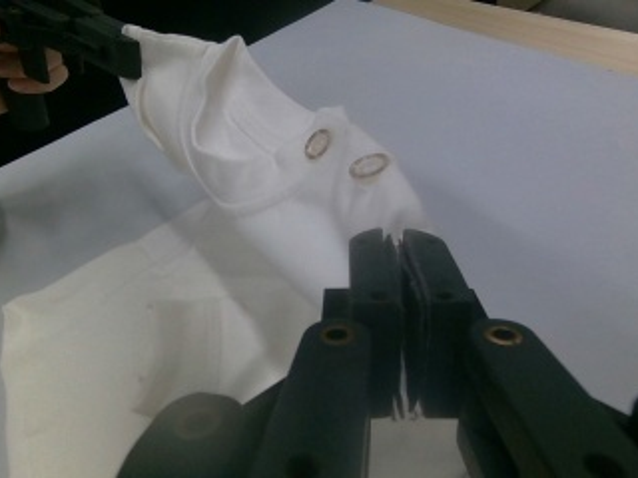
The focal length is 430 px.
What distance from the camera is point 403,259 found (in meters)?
0.097

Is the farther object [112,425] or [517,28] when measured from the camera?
[517,28]

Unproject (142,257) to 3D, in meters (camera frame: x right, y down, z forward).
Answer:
(-0.127, 0.014, 0.325)

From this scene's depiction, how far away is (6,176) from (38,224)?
134 mm

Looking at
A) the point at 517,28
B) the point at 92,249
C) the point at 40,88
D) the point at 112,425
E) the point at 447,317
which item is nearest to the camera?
the point at 447,317

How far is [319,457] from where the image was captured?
4.8 cm

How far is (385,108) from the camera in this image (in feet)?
1.216

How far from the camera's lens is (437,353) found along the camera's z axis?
77 millimetres

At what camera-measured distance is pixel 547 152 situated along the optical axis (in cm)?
27.8

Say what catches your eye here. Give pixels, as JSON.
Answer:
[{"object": "buttons", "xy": [369, 166]}]

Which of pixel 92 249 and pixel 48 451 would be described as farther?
pixel 92 249

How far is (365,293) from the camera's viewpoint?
8.2 cm

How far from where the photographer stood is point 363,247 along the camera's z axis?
0.102 meters

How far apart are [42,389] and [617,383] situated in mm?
308

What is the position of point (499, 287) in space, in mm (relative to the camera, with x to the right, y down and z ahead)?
(97, 26, 224)

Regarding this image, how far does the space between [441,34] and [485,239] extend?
0.286 metres

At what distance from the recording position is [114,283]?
31.3 cm

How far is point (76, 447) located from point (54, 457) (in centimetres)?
1.2
